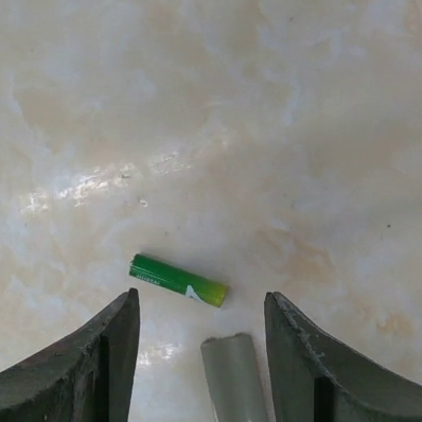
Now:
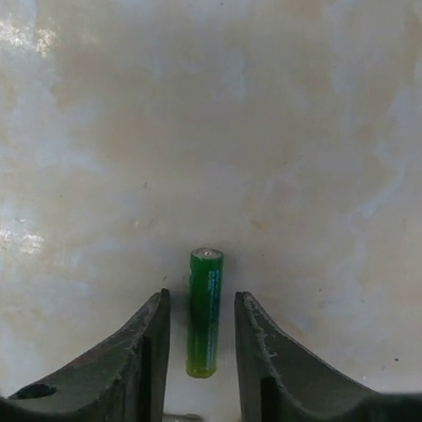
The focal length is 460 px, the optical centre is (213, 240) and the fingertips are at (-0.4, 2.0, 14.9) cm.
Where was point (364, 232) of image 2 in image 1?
[293, 136]
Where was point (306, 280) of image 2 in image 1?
[269, 192]
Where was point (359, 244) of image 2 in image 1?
[295, 146]
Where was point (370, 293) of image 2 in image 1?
[328, 180]
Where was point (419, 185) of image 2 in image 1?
[316, 82]
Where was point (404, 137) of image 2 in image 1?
[282, 56]
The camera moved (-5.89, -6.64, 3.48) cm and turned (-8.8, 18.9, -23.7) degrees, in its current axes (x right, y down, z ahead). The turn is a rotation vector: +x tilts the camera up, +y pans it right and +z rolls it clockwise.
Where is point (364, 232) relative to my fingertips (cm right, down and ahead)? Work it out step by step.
Same point in image 1: (293, 136)
Lens distortion: small
Without the rotation = (293, 136) rotated by (8.8, -18.9, 23.7) degrees = (195, 74)
Disparity in x = 195 - 364 = -169 px
Pixels from centre = 195 - 213 = -18 px
Depth = (focal length × move right - pixels from centre × move ahead) / disparity = (460 × (-5.89) - (-18) × 3.48) / (-169) = (-2709.4 - (-62.64)) / (-169) = -2646.76 / (-169) = 15.7 cm
Right of the camera = (x - centre x) × depth / focal length = (364 - 213) × 15.7 / 460 = 5.2 cm
Down from the camera = (y - centre y) × depth / focal length = (232 - 240) × 15.7 / 460 = -0.3 cm
Offset = (right, down, depth) - fingertips = (5.2, -0.3, 15.7) - (-0.4, 2.0, 14.9) = (5.6, -2.3, 0.8) cm
Is that point where the fingertips would close? no
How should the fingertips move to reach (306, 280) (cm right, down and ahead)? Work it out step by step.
Same point in image 1: (269, 192)
Lens distortion: small
Without the rotation = (269, 192) rotated by (8.8, -18.9, 23.7) degrees = (150, 116)
Disparity in y = 116 - 280 = -164 px
Pixels from centre = 116 - 240 = -124 px
Depth = (focal length × move down - pixels from centre × move ahead) / disparity = (460 × (-6.64) - (-124) × 3.48) / (-164) = (-3054.4 - (-431.52)) / (-164) = -2622.88 / (-164) = 16.0 cm
Right of the camera = (x - centre x) × depth / focal length = (306 - 213) × 16.0 / 460 = 3.2 cm
Down from the camera = (y - centre y) × depth / focal length = (280 - 240) × 16.0 / 460 = 1.4 cm
Offset = (right, down, depth) - fingertips = (3.2, 1.4, 16.0) - (-0.4, 2.0, 14.9) = (3.6, -0.6, 1.1) cm
Is that point where the fingertips would close? maybe
